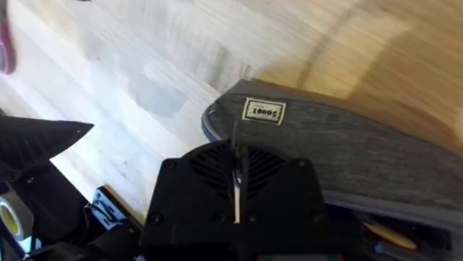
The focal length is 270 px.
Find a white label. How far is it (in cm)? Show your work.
Position in the image: (265, 111)
Edge pixels: (244, 108), (283, 114)
Apparent size = √((283 - 244)² + (114 - 108)²) = 39 px
Actual size ≈ 3.4 cm
Distance = focal length × actual size / apparent size = 270 × 3.4 / 39 = 23.5 cm
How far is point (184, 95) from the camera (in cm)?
32.6
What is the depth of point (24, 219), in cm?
59.1
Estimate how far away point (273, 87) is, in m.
0.263
